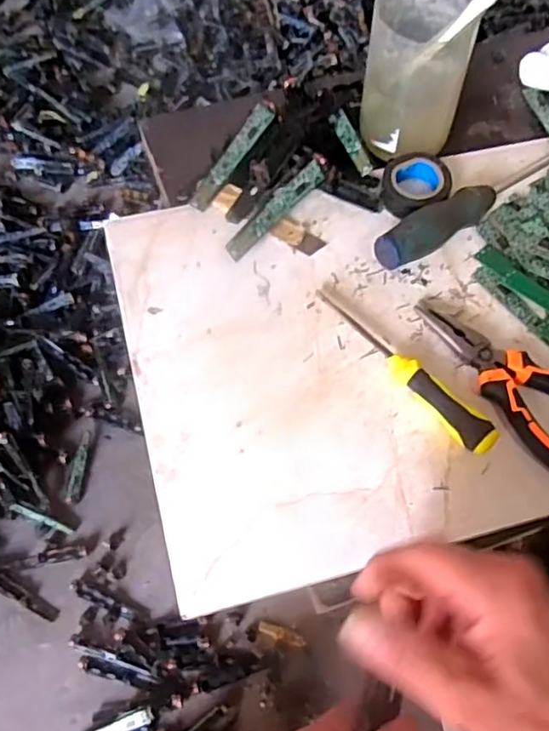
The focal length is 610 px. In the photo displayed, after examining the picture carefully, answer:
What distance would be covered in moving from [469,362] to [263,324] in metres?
0.142

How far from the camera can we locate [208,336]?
1.370 ft

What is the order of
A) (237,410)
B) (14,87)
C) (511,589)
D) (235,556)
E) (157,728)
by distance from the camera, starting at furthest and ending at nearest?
(14,87) > (157,728) > (237,410) > (235,556) > (511,589)

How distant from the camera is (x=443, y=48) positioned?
420 millimetres

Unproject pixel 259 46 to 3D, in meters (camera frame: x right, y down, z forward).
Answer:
(-0.023, -0.567, 1.172)

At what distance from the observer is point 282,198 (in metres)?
0.448

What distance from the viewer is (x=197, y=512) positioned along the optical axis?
0.355m

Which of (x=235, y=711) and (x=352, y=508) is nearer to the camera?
(x=352, y=508)

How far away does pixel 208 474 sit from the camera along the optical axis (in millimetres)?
369

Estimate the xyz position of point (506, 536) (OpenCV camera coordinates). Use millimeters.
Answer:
(146, 108, 363)

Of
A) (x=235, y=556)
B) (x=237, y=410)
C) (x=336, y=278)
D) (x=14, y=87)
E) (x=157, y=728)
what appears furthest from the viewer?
(x=14, y=87)

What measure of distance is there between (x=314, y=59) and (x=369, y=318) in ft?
2.715

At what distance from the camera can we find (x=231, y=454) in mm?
377

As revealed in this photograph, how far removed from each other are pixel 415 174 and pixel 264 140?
118mm

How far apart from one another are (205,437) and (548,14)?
1.153 meters

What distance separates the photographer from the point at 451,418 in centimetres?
37.5

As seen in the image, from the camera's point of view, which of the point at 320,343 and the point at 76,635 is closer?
the point at 320,343

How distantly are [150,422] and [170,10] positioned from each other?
1059 millimetres

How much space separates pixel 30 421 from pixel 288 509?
56.0 cm

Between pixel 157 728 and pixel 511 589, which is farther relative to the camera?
pixel 157 728

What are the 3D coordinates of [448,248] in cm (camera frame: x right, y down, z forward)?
(13.0, -8.4, 45.4)

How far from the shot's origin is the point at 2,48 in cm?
115.9

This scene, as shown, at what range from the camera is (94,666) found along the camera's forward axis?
2.291 feet
